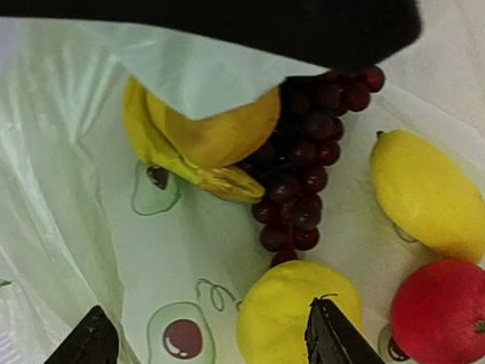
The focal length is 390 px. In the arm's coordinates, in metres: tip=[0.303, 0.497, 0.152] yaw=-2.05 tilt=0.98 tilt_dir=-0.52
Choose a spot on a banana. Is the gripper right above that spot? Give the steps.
Banana: pixel (154, 145)
Going straight down, the gripper lands at: (200, 327)
Gap right in the image: about -0.027 m
Gap up in the image: about 0.106 m
Image right, in the arm's axes = (cos(yaw), sin(yaw)) = (cos(-2.05), sin(-2.05)) = (-0.461, -0.887)
Image up, in the arm's axes = (-sin(yaw), cos(yaw)) = (0.887, -0.461)
Move = gap right * image right + gap up * image up = -0.027 * (-0.461, -0.887) + 0.106 * (0.887, -0.461) = (0.106, -0.025) m
Goal = tip + move = (0.303, 0.497) + (0.106, -0.025) = (0.409, 0.472) m
Distance to move = sqrt(0.106^2 + (-0.025)^2) = 0.109 m
Lined up (within 0.02 m)? 0.109 >= 0.02, so no
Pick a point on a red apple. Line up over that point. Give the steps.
Red apple: pixel (448, 312)
Going straight down, the gripper lands at: (200, 327)
Gap right in the image: about 0.146 m
Gap up in the image: about -0.008 m, after correcting for the viewing angle (in raw pixels, the point is above the landing spot)
Image right, in the arm's axes = (cos(yaw), sin(yaw)) = (cos(-2.05), sin(-2.05)) = (-0.461, -0.887)
Image up, in the arm's axes = (-sin(yaw), cos(yaw)) = (0.887, -0.461)
Move = gap right * image right + gap up * image up = 0.146 * (-0.461, -0.887) + (-0.008) * (0.887, -0.461) = (-0.074, -0.126) m
Goal = tip + move = (0.303, 0.497) + (-0.074, -0.126) = (0.229, 0.371) m
Distance to move = sqrt((-0.074)^2 + (-0.126)^2) = 0.146 m
Already lined up (within 0.02 m)? 0.146 >= 0.02, so no
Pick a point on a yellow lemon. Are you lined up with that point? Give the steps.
Yellow lemon: pixel (278, 320)
Going straight down, the gripper lands at: (200, 327)
Gap right in the image: about 0.038 m
Gap up in the image: about 0.002 m
Image right, in the arm's axes = (cos(yaw), sin(yaw)) = (cos(-2.05), sin(-2.05)) = (-0.461, -0.887)
Image up, in the arm's axes = (-sin(yaw), cos(yaw)) = (0.887, -0.461)
Move = gap right * image right + gap up * image up = 0.038 * (-0.461, -0.887) + 0.002 * (0.887, -0.461) = (-0.016, -0.035) m
Goal = tip + move = (0.303, 0.497) + (-0.016, -0.035) = (0.287, 0.462) m
Distance to move = sqrt((-0.016)^2 + (-0.035)^2) = 0.038 m
Lined up (within 0.02 m)? 0.038 >= 0.02, so no
